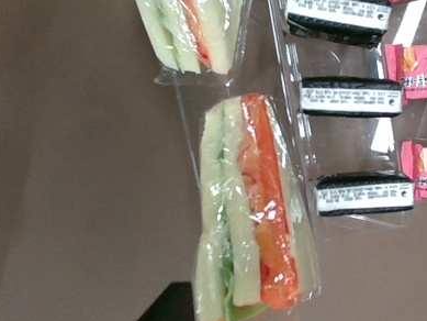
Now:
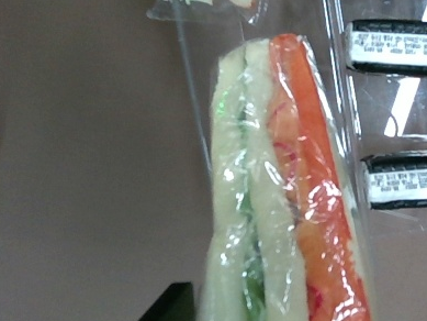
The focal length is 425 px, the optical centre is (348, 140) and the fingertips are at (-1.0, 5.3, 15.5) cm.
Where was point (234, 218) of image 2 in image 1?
[215, 222]
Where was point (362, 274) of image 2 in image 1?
[295, 255]
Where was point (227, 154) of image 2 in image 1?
[211, 180]
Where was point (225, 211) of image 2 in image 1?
[210, 218]
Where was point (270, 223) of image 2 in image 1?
[238, 225]
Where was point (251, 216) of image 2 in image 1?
[226, 220]
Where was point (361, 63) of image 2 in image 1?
[309, 110]
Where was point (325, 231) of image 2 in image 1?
[272, 229]
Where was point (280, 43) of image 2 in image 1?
[248, 101]
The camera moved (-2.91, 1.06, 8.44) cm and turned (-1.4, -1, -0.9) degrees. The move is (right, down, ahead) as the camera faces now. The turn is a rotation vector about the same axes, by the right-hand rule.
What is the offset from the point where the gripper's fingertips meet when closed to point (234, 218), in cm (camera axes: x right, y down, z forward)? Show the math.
Match in image 1: (215, 222)
Lens distortion: small
Without the rotation = (215, 222) rotated by (1.4, 1, 0.9) degrees = (222, 209)
Disparity in x = 222 - 234 = -12 px
Pixels from centre = 222 - 348 = -126 px
Depth = (focal length * move right - pixels from centre * move ahead) / disparity = (425 * (-2.91) - (-126) * 8.44) / (-12) = (-1236.75 - (-1063.44)) / (-12) = -173.31 / (-12) = 14.4 cm
Right of the camera = (x - centre x) * depth / focal length = (234 - 348) * 14.4 / 425 = -3.9 cm
Down from the camera = (y - centre y) * depth / focal length = (218 - 140) * 14.4 / 425 = 2.6 cm
From the fingertips = (right, down, depth) - fingertips = (-3.9, 2.6, 14.4) - (-1.0, 5.3, 15.5) = (-2.9, -2.7, -1.1) cm
Between the fingers? no
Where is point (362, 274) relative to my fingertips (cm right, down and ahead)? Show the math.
Match in image 1: (295, 255)
Lens distortion: small
Without the rotation = (295, 255) rotated by (1.4, 1, 0.9) degrees = (301, 243)
Disparity in x = 301 - 362 = -61 px
Pixels from centre = 301 - 348 = -47 px
Depth = (focal length * move right - pixels from centre * move ahead) / disparity = (425 * (-2.91) - (-47) * 8.44) / (-61) = (-1236.75 - (-396.68)) / (-61) = -840.07 / (-61) = 13.8 cm
Right of the camera = (x - centre x) * depth / focal length = (362 - 348) * 13.8 / 425 = 0.5 cm
Down from the camera = (y - centre y) * depth / focal length = (274 - 140) * 13.8 / 425 = 4.4 cm
From the fingertips = (right, down, depth) - fingertips = (0.5, 4.4, 13.8) - (-1.0, 5.3, 15.5) = (1.5, -0.9, -1.7) cm
Between the fingers? maybe
